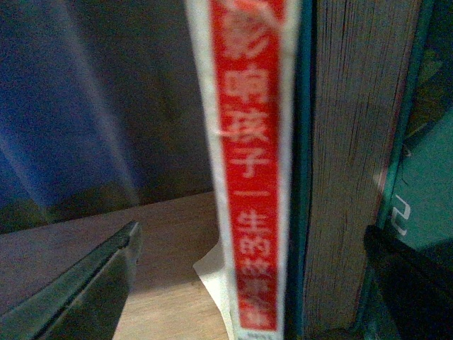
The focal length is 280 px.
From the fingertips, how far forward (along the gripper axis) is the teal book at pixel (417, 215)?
10 mm

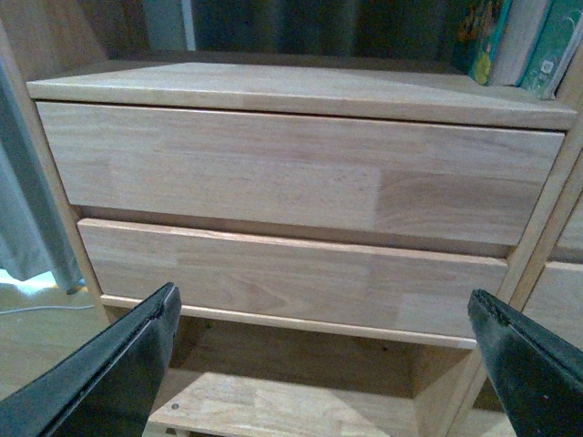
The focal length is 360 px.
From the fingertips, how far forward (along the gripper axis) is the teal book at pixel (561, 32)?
316 mm

